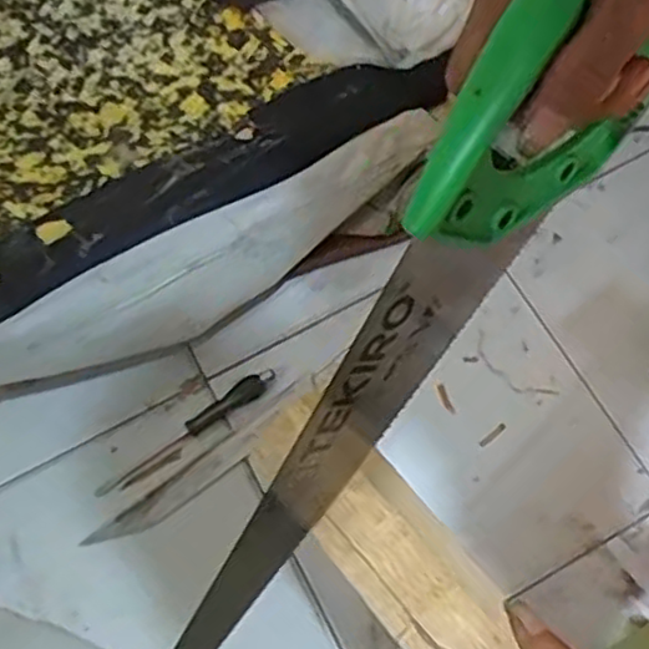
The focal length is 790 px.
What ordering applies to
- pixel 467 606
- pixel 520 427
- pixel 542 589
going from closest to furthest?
1. pixel 467 606
2. pixel 542 589
3. pixel 520 427

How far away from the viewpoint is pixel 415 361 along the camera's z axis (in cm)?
42.7

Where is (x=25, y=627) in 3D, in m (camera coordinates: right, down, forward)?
(-0.325, 0.331, 0.886)

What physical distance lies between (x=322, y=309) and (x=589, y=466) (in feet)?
1.207

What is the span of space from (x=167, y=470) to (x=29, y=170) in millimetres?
376

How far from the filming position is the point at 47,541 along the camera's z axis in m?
0.917

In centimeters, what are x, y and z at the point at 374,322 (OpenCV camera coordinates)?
(2.4, -0.1, 37.8)

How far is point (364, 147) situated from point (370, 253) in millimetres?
131

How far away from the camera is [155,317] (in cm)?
87.8

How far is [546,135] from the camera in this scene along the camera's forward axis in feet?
1.067

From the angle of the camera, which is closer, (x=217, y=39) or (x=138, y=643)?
(x=138, y=643)

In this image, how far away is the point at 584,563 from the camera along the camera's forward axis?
0.839m

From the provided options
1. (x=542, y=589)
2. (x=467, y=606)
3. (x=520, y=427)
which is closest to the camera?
(x=467, y=606)

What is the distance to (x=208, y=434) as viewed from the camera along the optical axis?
936mm

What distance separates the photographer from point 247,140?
92.5 cm

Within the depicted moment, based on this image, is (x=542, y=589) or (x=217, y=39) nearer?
(x=542, y=589)

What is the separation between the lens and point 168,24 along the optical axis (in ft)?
3.328

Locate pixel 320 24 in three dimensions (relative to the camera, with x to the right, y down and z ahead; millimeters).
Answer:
(-3, -359, 958)

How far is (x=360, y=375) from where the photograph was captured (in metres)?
0.398

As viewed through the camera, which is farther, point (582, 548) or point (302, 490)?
point (582, 548)

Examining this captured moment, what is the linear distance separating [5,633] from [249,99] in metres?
0.660

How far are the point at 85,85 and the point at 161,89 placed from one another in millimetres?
97

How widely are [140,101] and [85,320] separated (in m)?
0.279
